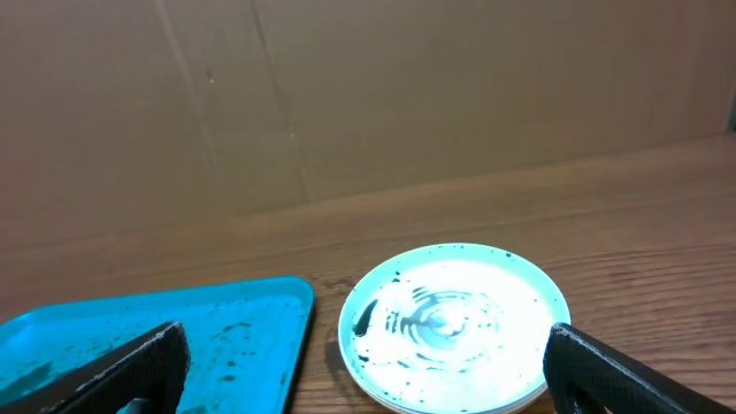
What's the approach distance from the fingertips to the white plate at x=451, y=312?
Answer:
About 19.7 cm along the axis.
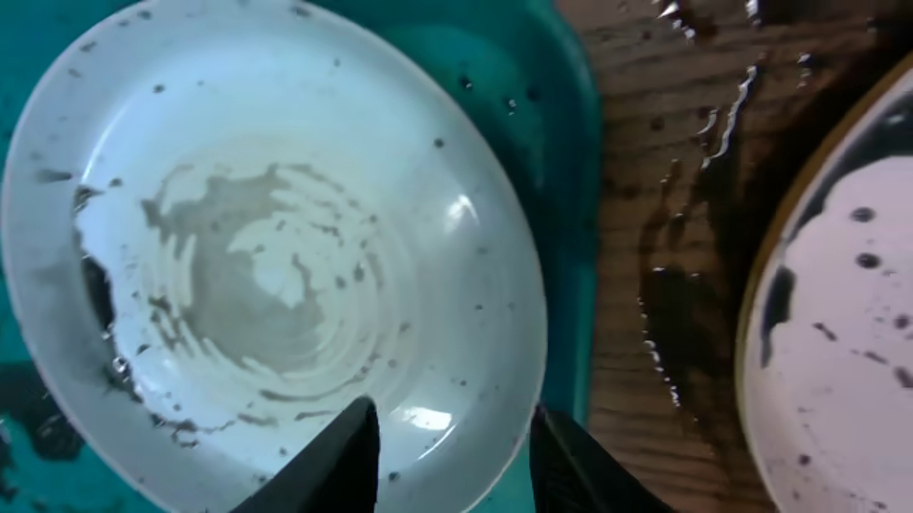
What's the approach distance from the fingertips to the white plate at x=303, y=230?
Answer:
About 7.0 cm along the axis.
